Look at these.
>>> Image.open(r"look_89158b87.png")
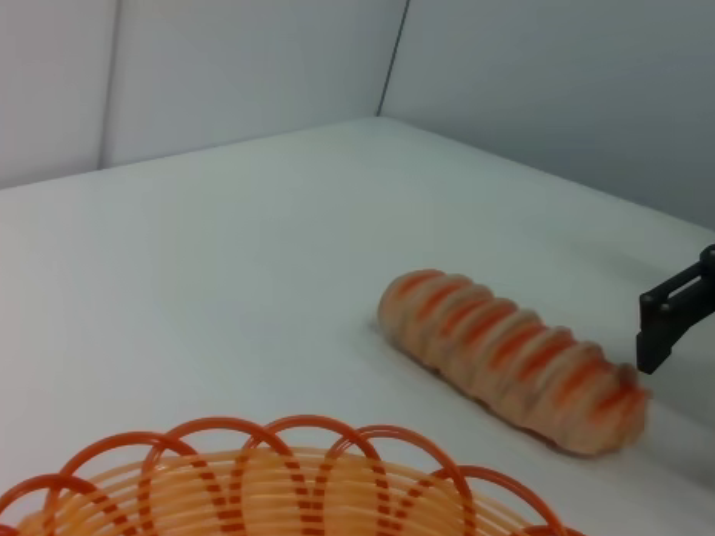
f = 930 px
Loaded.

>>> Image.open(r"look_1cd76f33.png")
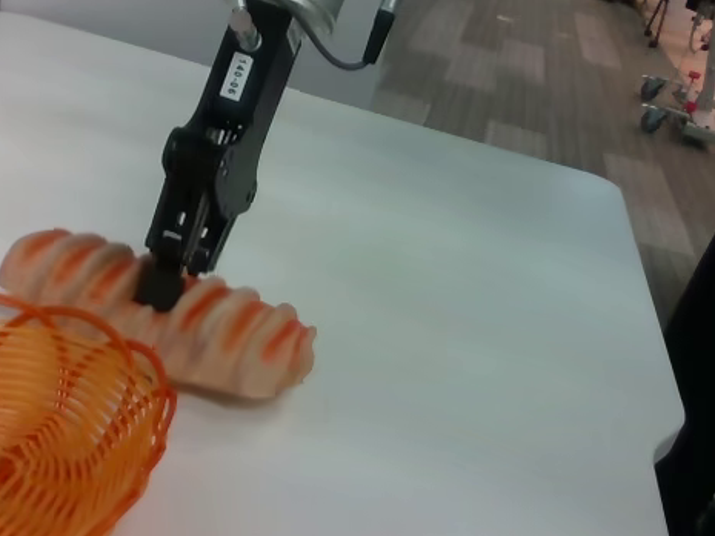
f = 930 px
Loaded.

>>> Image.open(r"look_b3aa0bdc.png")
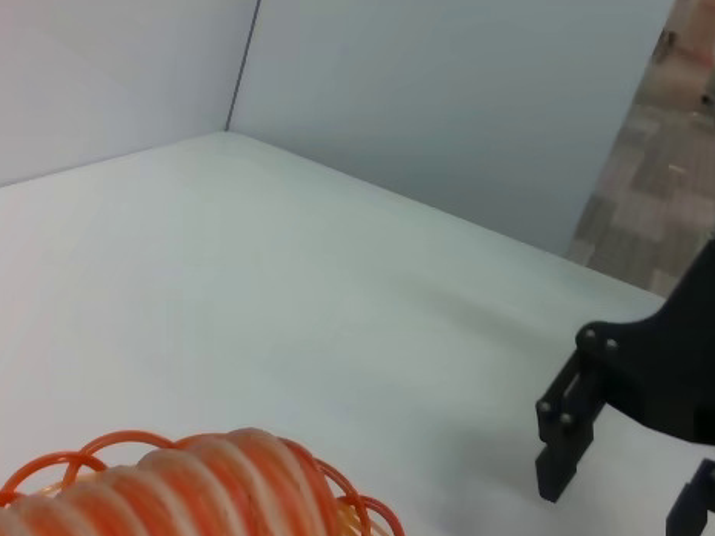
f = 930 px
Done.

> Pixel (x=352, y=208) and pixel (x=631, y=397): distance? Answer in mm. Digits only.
416
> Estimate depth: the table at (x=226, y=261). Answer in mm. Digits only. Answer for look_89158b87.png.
519
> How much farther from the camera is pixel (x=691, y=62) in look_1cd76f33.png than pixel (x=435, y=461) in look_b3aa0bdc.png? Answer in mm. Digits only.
4067
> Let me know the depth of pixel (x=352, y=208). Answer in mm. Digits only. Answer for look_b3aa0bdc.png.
762
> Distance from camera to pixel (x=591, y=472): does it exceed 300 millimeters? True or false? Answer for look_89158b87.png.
true
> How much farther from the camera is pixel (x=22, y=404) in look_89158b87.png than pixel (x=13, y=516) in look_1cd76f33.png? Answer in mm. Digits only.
50
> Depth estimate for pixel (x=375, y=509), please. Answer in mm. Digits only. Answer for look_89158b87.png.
335
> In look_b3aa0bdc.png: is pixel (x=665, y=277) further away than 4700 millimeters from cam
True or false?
false
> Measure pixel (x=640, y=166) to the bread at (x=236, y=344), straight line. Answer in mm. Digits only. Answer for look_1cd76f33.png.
2862
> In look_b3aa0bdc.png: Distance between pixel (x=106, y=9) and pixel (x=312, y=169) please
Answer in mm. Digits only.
259
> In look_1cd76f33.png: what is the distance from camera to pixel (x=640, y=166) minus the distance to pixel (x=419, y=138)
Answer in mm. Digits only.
2275
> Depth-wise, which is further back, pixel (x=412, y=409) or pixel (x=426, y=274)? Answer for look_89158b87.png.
pixel (x=426, y=274)
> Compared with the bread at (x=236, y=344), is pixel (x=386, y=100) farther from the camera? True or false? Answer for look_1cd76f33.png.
true
